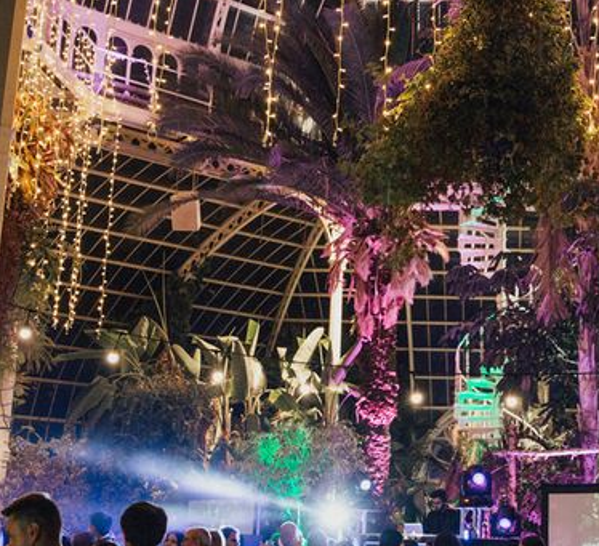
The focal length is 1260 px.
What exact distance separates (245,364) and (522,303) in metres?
5.86

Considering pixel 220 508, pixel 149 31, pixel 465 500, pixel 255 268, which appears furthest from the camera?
pixel 255 268

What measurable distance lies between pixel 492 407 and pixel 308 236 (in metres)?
12.4

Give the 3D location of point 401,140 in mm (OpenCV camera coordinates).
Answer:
(594, -779, 7471)

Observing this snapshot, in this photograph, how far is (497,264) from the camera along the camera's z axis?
1937 cm

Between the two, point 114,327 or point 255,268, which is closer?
point 114,327

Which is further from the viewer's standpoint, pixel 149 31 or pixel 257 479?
pixel 149 31

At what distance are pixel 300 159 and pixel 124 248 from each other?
16054 millimetres

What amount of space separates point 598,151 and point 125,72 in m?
12.7

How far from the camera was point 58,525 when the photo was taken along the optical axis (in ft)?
13.5

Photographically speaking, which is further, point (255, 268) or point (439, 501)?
point (255, 268)

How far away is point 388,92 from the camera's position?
16.8 meters

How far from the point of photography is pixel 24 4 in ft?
25.4

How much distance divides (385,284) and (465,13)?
9215mm

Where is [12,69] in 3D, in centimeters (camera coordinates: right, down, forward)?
(-173, -123, 754)

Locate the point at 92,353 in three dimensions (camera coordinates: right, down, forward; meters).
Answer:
(-3.74, 1.44, 22.57)

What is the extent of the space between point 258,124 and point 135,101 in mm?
7346

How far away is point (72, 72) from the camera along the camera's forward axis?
20.7 meters

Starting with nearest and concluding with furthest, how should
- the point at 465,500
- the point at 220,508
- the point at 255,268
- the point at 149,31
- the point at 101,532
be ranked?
the point at 101,532 → the point at 465,500 → the point at 220,508 → the point at 149,31 → the point at 255,268

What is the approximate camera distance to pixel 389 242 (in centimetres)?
1513

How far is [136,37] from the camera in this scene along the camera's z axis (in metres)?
23.9

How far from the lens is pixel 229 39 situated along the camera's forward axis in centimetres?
1898

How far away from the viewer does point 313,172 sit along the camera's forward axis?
16478mm
